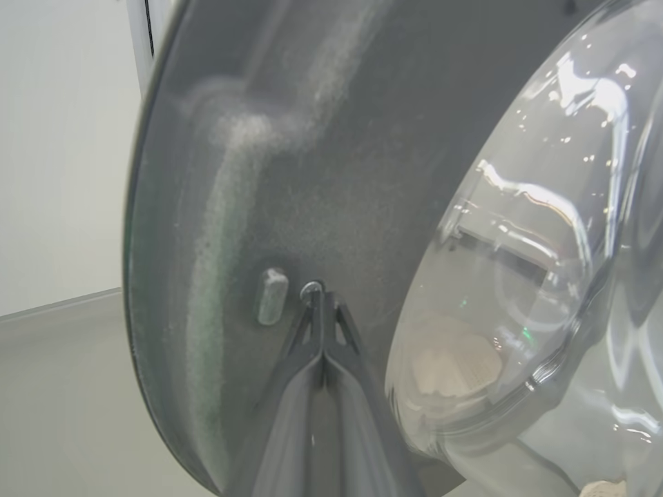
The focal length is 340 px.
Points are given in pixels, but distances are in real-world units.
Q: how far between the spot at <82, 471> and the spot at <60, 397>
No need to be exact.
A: In the real scene, the spot at <82, 471> and the spot at <60, 397> are separated by 14 cm, point to point.
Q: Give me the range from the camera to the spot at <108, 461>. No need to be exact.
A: The estimated depth of the spot at <108, 461> from the camera is 42 cm.
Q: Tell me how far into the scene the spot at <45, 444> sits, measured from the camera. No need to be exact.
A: The spot at <45, 444> appears at a camera distance of 42 cm.
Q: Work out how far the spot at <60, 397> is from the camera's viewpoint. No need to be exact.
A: The camera is separated from the spot at <60, 397> by 48 cm.
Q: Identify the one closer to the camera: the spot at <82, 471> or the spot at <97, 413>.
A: Depth-wise, of the spot at <82, 471> and the spot at <97, 413>, the nearer is the spot at <82, 471>.
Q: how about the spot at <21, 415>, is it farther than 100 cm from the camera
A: no
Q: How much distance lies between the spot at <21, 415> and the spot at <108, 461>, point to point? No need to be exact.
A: Taking depth into account, the spot at <21, 415> and the spot at <108, 461> are 17 cm apart.
